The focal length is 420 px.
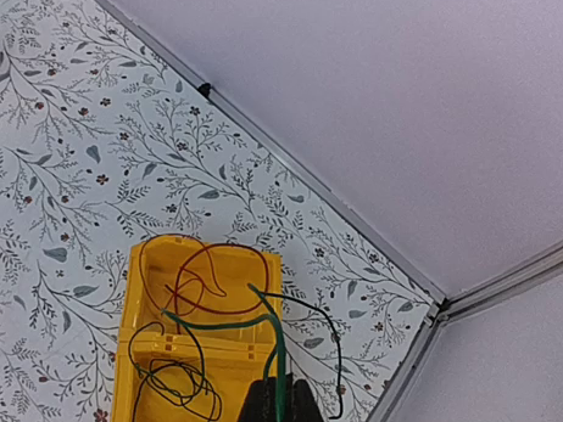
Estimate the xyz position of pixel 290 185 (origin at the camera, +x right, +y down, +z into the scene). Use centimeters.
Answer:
(1.4, -4.0, 64.7)

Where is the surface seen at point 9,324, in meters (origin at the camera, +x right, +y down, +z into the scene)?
(-0.324, 0.141, 0.413)

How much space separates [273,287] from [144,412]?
0.702ft

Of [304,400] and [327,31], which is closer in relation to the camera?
[304,400]

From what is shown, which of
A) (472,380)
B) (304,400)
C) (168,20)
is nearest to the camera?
(304,400)

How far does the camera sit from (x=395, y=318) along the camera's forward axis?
1.970 feet

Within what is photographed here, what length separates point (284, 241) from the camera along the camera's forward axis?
597 millimetres

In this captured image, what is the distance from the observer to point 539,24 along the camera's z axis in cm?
33.6

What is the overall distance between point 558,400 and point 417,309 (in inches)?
12.10

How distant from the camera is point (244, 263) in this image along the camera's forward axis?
48.6cm

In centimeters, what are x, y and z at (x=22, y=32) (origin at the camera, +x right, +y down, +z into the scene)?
(-46.9, -31.7, 60.0)

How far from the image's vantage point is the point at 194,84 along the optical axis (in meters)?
0.682

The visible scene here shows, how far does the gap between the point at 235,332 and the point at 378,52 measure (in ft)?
1.278

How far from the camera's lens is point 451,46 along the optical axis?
0.414 meters

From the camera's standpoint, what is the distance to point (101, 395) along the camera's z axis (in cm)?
42.0

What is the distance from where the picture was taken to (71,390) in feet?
1.342

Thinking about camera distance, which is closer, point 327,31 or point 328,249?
point 327,31

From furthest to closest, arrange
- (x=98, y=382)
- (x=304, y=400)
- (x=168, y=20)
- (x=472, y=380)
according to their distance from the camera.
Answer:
1. (x=168, y=20)
2. (x=472, y=380)
3. (x=98, y=382)
4. (x=304, y=400)

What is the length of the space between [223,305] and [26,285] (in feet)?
0.828

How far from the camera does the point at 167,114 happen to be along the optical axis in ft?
2.059

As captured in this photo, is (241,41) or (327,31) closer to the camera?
(327,31)

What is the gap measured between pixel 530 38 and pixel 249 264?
0.405 meters

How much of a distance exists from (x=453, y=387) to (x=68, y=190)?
591 millimetres
